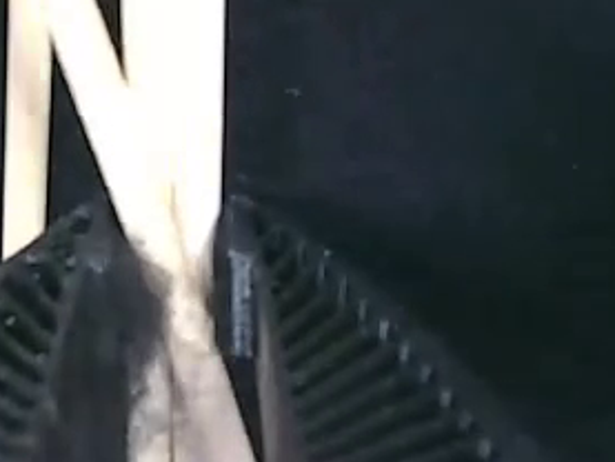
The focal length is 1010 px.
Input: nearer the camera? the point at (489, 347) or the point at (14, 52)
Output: point at (14, 52)
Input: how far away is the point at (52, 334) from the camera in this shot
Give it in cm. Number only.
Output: 10.6
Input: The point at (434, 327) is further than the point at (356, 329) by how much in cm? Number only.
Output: 4.8
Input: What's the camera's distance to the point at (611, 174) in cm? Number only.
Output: 15.2
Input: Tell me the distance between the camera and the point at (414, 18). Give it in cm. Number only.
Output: 14.1
